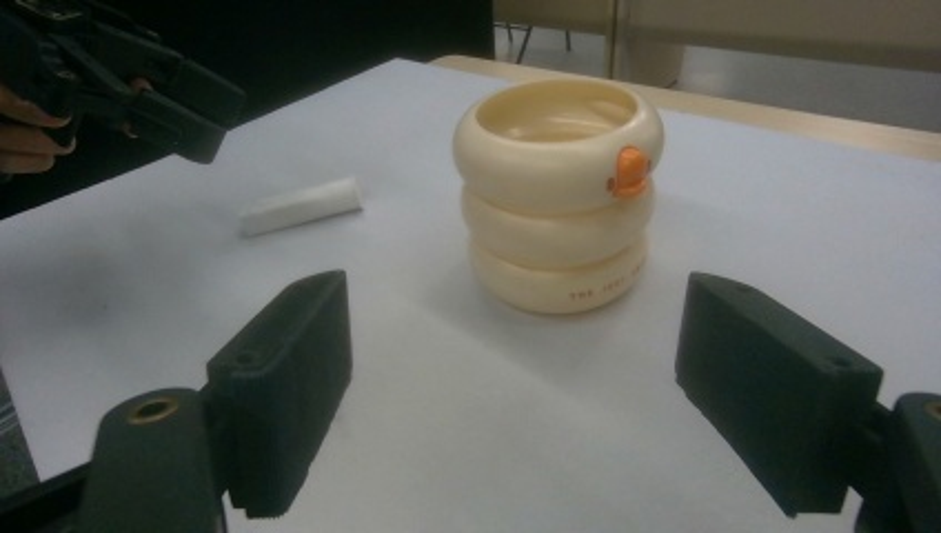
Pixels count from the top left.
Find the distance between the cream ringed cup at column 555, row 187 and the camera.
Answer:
8.2 in
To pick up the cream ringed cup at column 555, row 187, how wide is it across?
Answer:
3.7 in
